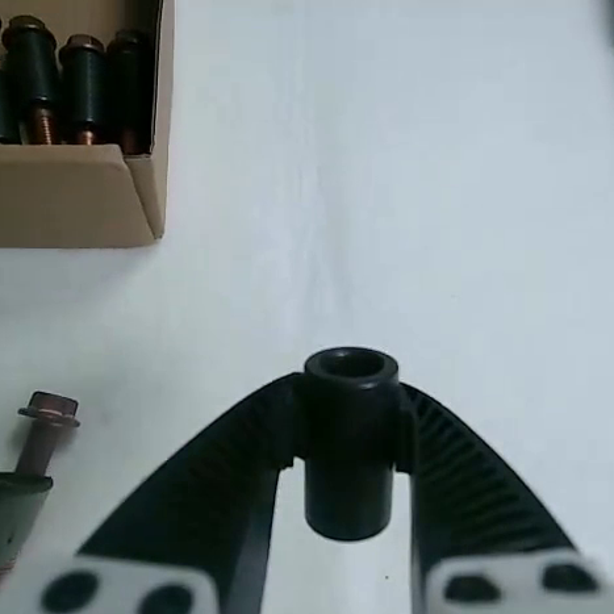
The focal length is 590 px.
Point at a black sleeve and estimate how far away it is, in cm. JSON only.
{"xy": [351, 458], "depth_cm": 12.2}
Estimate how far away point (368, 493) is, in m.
0.126
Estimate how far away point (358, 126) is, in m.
0.283
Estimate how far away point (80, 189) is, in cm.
20.1
